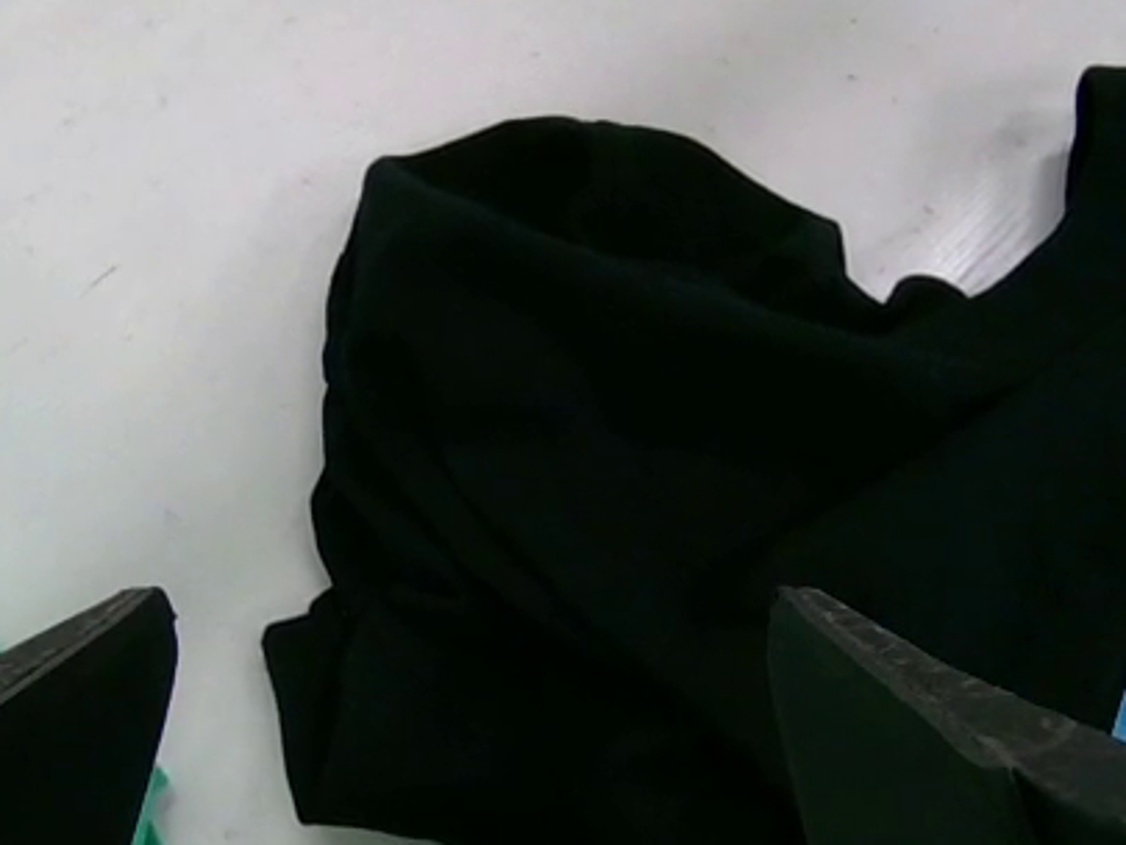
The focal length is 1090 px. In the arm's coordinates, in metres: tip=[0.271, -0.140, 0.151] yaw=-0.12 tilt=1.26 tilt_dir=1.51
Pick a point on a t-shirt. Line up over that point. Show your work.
T-shirt: at (624, 409)
Spot straight below the gripper: (548, 717)
Error right in the image ≈ 0.019 m
Error up in the image ≈ 0.069 m
Image right, in the arm's axes = (cos(yaw), sin(yaw)) = (cos(-0.12), sin(-0.12)) = (0.993, -0.120)
Image up, in the arm's axes = (-sin(yaw), cos(yaw)) = (0.120, 0.993)
Move = error right * image right + error up * image up = 0.019 * (0.993, -0.120) + 0.069 * (0.120, 0.993) = (0.027, 0.066) m
Target = tip + move = (0.271, -0.140) + (0.027, 0.066) = (0.298, -0.074) m
Distance to move = sqrt(0.027^2 + 0.066^2) = 0.071 m
Lined up before the move (within 0.02 m)? 0.071 >= 0.02, so no
